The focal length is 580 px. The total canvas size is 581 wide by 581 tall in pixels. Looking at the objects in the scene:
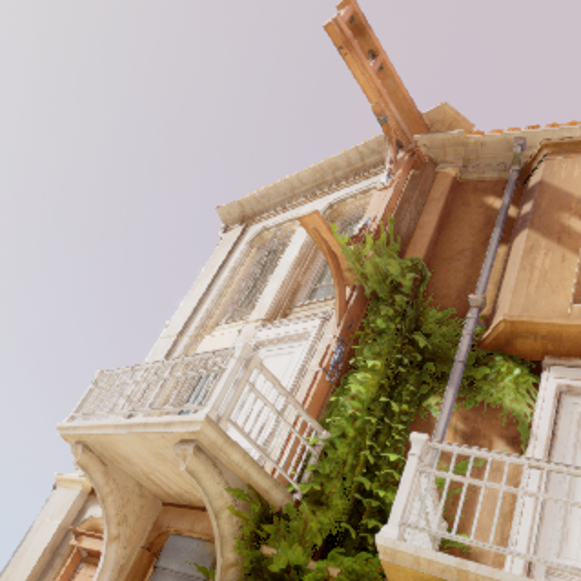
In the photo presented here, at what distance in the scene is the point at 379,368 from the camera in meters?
8.44

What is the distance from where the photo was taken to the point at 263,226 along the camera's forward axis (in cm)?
1472

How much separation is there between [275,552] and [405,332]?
3920mm

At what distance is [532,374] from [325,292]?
4405mm

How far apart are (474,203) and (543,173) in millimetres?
1189

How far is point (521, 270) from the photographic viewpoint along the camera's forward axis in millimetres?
8863

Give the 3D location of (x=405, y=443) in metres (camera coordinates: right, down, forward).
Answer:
(1.47, 2.05, 7.83)

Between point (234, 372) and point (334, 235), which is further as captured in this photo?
point (334, 235)

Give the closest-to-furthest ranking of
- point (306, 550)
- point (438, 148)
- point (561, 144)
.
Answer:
point (306, 550)
point (561, 144)
point (438, 148)

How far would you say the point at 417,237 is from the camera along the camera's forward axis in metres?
10.4

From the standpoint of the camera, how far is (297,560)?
6.31 metres

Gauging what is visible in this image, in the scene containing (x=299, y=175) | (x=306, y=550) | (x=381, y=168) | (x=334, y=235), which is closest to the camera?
(x=306, y=550)

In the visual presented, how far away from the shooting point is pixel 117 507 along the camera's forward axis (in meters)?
8.18

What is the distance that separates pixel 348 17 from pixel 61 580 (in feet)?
35.4

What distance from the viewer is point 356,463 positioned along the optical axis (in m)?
7.57

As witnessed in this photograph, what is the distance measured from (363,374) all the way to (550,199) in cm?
406

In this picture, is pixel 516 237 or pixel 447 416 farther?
pixel 516 237

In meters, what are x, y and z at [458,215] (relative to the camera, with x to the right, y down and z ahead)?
(2.82, -1.22, 10.99)

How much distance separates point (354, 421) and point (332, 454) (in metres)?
0.58

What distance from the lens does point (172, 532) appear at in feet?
27.4

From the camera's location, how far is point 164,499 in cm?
868

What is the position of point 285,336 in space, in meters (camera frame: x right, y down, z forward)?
(-0.15, 0.84, 10.33)

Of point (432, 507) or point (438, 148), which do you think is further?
point (438, 148)
